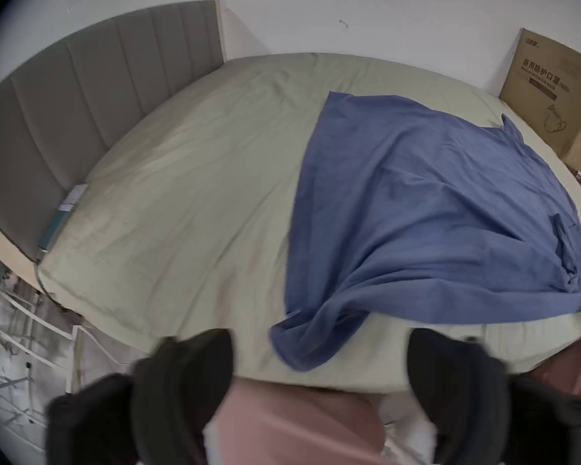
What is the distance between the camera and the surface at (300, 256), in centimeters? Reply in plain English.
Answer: From the lens, the surface at (300, 256) is about 19.6 centimeters away.
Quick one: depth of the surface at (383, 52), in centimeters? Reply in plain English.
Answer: The camera sees the surface at (383, 52) at a depth of 73.9 centimeters.
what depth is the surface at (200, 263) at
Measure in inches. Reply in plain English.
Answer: The distance from the camera to the surface at (200, 263) is 7.9 inches.
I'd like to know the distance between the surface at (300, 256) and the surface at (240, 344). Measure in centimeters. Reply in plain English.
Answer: The vector from the surface at (300, 256) to the surface at (240, 344) has a length of 9.2 centimeters.
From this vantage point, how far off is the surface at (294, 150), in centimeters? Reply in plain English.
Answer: The surface at (294, 150) appears at a camera distance of 29.8 centimeters.
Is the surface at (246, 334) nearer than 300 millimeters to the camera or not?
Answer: Yes.
